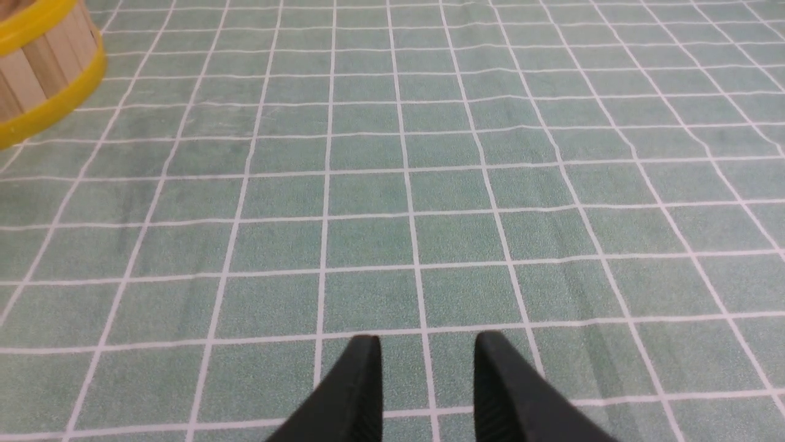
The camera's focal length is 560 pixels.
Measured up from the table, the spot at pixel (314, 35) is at 0 mm.
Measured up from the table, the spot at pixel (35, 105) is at 17 mm.
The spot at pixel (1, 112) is 22 mm above the table.
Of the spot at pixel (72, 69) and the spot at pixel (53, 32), the spot at pixel (53, 32) is higher.
